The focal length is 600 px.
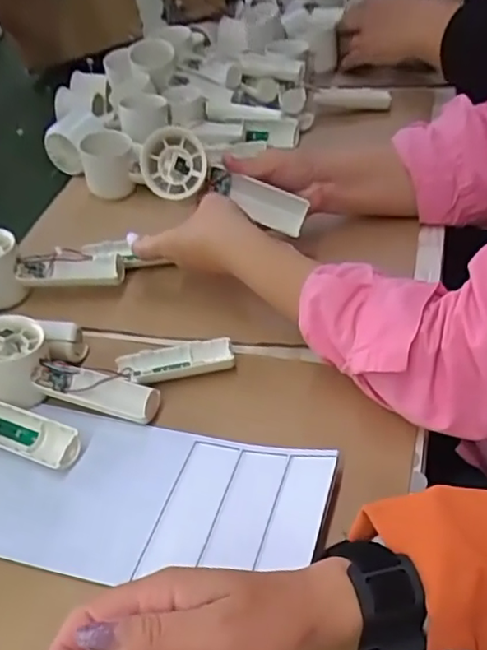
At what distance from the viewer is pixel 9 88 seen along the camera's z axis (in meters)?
1.14

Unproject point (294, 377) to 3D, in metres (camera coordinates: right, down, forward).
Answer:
(0.043, 0.049, 0.498)

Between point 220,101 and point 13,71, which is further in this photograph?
point 13,71

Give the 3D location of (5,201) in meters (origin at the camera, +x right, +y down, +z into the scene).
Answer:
(-0.449, -0.209, 1.236)

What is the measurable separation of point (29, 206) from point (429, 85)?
2.464 ft

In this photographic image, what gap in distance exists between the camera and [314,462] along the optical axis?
40.8 cm

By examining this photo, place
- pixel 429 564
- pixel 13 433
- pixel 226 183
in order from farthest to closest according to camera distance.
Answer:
pixel 226 183, pixel 13 433, pixel 429 564

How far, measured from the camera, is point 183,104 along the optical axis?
31.85 inches

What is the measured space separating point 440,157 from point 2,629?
56.4cm

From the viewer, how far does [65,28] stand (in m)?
1.06

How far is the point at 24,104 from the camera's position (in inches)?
45.40

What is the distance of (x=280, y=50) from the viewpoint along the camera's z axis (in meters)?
0.88

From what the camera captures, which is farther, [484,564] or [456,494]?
[456,494]

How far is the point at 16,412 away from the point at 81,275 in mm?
173

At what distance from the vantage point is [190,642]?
0.23m

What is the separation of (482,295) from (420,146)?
0.30m

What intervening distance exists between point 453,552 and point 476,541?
0.60 inches

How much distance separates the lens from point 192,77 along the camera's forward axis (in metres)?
0.86

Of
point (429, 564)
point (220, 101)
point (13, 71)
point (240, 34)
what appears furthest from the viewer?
point (13, 71)

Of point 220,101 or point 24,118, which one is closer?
point 220,101

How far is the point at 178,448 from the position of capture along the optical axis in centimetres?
44.6

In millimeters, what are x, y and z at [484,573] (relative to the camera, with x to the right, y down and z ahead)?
(124, 128, 284)

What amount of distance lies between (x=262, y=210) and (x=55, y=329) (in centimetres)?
21.6
